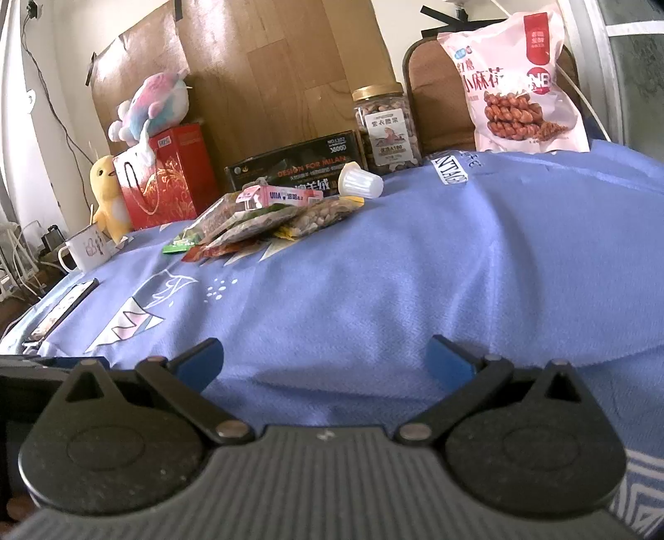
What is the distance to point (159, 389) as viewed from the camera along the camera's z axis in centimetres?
6.8

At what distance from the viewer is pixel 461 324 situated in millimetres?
152

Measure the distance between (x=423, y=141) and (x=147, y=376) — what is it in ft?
1.894

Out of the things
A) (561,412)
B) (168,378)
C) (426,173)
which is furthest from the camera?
(426,173)

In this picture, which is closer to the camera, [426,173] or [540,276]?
[540,276]

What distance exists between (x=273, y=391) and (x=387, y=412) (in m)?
0.060

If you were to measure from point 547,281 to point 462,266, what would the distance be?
6.0 cm

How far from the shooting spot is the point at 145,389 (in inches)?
2.84

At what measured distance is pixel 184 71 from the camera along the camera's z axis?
0.508 metres

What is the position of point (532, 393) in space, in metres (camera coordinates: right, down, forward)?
(0.053, 0.032, 0.061)

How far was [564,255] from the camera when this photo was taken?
6.42 inches

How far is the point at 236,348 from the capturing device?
18.8cm

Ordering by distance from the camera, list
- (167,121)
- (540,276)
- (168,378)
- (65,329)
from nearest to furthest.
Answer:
(168,378)
(540,276)
(65,329)
(167,121)

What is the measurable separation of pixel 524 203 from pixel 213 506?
0.293 meters

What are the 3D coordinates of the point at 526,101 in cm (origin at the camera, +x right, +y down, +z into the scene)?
(29.2, -24.1, 32.8)

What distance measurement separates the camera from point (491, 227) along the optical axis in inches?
8.04

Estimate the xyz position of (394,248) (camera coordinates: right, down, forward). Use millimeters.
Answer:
(55, -15, 240)

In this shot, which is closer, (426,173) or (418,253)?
(418,253)

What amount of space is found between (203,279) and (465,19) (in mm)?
617

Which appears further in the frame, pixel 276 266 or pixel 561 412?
pixel 276 266

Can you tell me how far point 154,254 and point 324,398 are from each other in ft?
1.333

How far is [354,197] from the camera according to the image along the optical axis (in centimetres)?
32.3

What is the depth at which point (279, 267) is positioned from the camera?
265 mm
